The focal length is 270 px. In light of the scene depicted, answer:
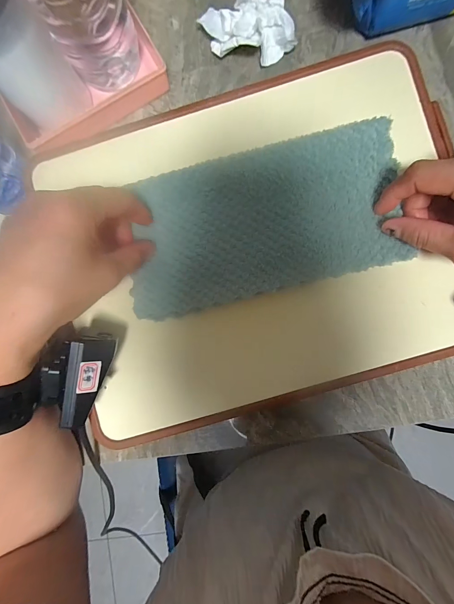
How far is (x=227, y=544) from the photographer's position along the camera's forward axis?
9.05 inches

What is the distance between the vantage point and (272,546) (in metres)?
0.23

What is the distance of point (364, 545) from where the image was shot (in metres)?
0.22

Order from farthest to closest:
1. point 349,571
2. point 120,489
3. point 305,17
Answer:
point 120,489 > point 305,17 > point 349,571

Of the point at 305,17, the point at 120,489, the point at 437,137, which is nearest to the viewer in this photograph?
the point at 437,137

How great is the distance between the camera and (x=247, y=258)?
0.22 meters

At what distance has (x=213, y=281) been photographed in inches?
8.83

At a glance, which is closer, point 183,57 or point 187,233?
point 187,233

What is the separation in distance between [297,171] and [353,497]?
0.996 feet

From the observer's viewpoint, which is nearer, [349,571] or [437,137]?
[349,571]

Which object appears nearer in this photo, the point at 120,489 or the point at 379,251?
the point at 379,251

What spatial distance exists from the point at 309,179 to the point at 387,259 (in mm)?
90

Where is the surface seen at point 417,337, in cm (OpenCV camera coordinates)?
(15.6, 2.9, 22.4)

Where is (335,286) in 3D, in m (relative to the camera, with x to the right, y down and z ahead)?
(0.088, -0.013, 0.220)

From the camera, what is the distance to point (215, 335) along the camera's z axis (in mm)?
230

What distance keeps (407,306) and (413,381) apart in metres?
0.07

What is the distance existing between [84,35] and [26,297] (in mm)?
226

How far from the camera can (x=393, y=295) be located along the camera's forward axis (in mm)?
226

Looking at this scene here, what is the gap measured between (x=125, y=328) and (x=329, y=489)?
25.8cm

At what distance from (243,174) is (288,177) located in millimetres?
36

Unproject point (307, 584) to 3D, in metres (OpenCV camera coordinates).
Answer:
(0.055, 0.193, 0.187)

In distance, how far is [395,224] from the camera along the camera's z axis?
0.20 m

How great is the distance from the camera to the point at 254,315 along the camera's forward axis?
22.5 centimetres
